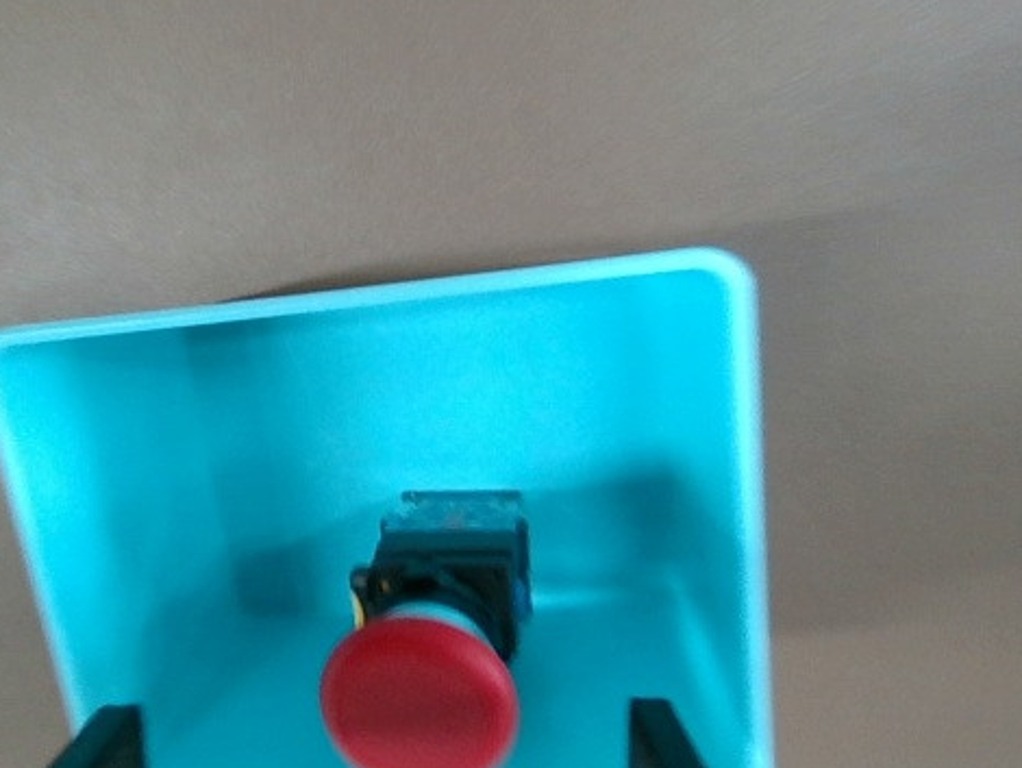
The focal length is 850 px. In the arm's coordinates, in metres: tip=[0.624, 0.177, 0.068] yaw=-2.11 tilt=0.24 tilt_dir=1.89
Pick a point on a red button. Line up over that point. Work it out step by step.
Red button: at (418, 690)
Where the gripper would land: (390, 724)
Offset right in the picture ≈ 0.006 m
Offset up in the picture ≈ 0.011 m
Picture right, in the arm's axes = (cos(yaw), sin(yaw)) = (cos(-2.11), sin(-2.11)) = (-0.513, -0.858)
Picture up, in the arm's axes = (-sin(yaw), cos(yaw)) = (0.858, -0.513)
Move = offset right · picture right + offset up · picture up = 0.006 · (-0.513, -0.858) + 0.011 · (0.858, -0.513) = (0.006, -0.011) m
Target = tip + move = (0.624, 0.177) + (0.006, -0.011) = (0.630, 0.166) m
Length of the move = √(0.006² + (-0.011)²) = 0.013 m
Already lined up (within 0.02 m)? 0.013 < 0.02, so yes
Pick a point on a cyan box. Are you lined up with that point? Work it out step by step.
Cyan box: at (155, 505)
Where the gripper would land: (390, 724)
Offset right in the picture ≈ -0.066 m
Offset up in the picture ≈ 0.028 m
Picture right, in the arm's axes = (cos(yaw), sin(yaw)) = (cos(-2.11), sin(-2.11)) = (-0.513, -0.858)
Picture up, in the arm's axes = (-sin(yaw), cos(yaw)) = (0.858, -0.513)
Move = offset right · picture right + offset up · picture up = -0.066 · (-0.513, -0.858) + 0.028 · (0.858, -0.513) = (0.058, 0.042) m
Target = tip + move = (0.624, 0.177) + (0.058, 0.042) = (0.682, 0.219) m
Length of the move = √(0.058² + 0.042²) = 0.072 m
Lined up (within 0.02 m)? 0.072 ≥ 0.02, so no
